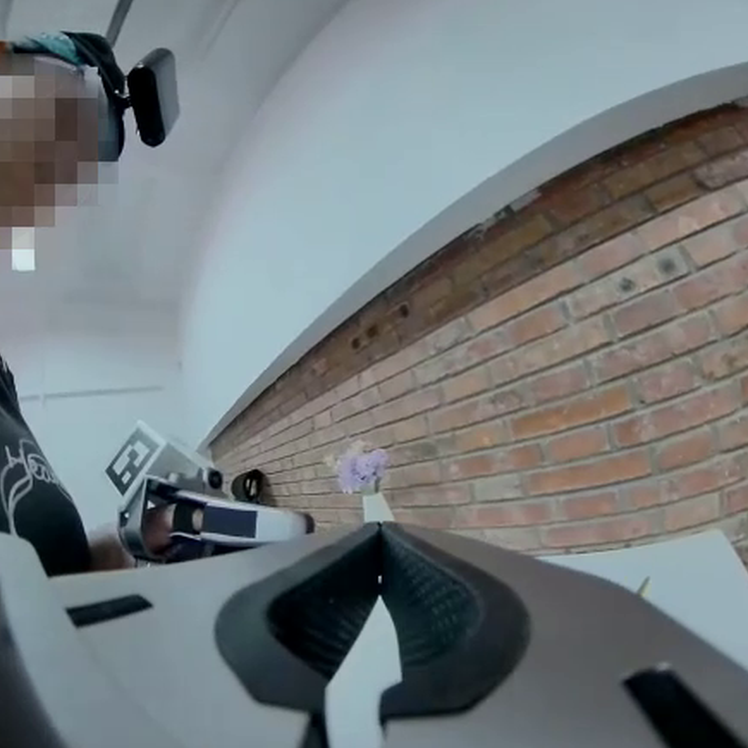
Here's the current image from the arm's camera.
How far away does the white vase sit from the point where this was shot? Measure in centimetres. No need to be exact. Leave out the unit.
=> 59
